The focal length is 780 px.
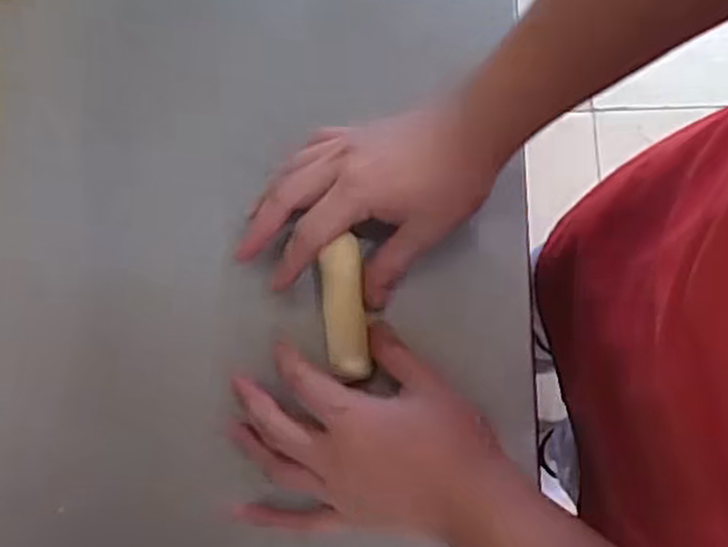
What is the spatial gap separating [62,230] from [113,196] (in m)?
0.04

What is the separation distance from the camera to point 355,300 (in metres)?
0.49

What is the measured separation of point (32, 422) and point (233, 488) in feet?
0.45

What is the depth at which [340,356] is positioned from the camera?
0.49 meters

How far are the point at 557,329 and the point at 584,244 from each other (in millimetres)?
88

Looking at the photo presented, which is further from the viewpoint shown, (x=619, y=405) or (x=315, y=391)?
(x=619, y=405)

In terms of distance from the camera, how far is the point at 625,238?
538 millimetres

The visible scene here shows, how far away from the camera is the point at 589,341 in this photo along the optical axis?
1.877 feet

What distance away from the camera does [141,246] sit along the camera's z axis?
1.834 feet

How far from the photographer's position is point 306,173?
0.48m

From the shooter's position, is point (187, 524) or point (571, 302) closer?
point (187, 524)

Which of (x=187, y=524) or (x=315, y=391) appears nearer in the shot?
(x=315, y=391)

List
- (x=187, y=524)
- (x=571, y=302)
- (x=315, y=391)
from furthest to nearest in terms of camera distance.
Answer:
(x=571, y=302) > (x=187, y=524) > (x=315, y=391)

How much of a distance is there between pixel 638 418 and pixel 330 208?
23.0cm

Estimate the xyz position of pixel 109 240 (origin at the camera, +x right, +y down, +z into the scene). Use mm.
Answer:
(-177, -23, 557)

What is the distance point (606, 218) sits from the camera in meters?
0.58

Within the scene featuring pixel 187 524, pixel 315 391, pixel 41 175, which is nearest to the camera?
pixel 315 391

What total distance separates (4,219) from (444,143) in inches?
12.34

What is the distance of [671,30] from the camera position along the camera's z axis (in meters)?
0.38

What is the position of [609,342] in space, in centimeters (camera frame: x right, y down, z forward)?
(17.0, 4.7, 52.8)

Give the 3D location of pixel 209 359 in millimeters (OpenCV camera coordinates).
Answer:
(-103, 58, 533)

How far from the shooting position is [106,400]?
52.7 cm

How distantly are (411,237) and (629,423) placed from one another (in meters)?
0.19
